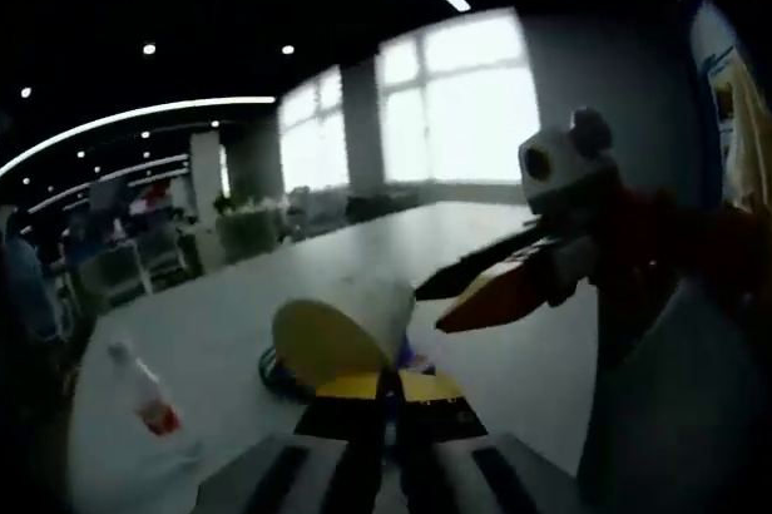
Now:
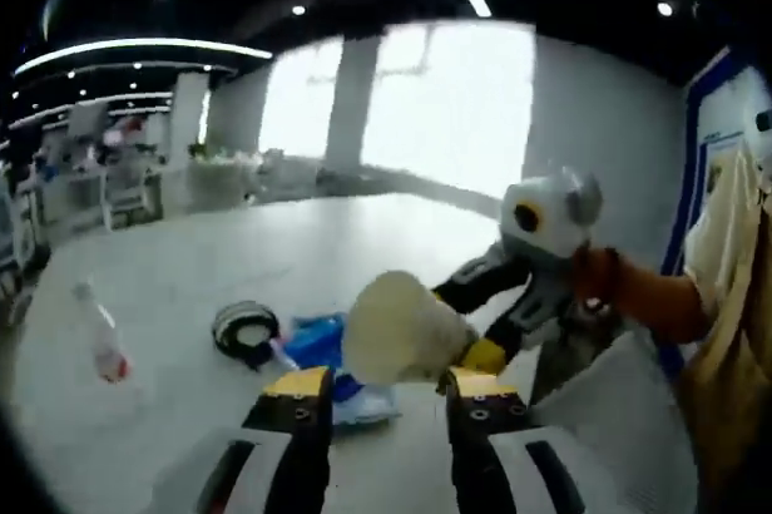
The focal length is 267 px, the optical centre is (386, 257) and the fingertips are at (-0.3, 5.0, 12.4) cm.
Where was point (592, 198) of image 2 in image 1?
[596, 129]
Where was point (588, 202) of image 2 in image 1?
[593, 135]
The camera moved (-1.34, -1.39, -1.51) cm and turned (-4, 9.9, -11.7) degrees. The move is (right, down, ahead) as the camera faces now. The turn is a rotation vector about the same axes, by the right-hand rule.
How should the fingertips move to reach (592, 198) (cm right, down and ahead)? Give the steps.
In image 1: (596, 129)
Lens distortion: too large to triangulate
Estimated depth ≈ 15.5 cm
Right of the camera ≈ 15.7 cm
Down from the camera ≈ -4.5 cm
From the fingertips = (right, down, depth) − fingertips = (15.7, -4.5, 15.5) − (-0.3, 5.0, 12.4) = (16.0, -9.5, 3.1) cm
Between the fingers? no
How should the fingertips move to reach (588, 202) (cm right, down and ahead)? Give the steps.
In image 1: (593, 135)
Lens distortion: too large to triangulate
Estimated depth ≈ 15.6 cm
Right of the camera ≈ 15.3 cm
Down from the camera ≈ -4.2 cm
From the fingertips = (right, down, depth) − fingertips = (15.3, -4.2, 15.6) − (-0.3, 5.0, 12.4) = (15.6, -9.2, 3.2) cm
Between the fingers? no
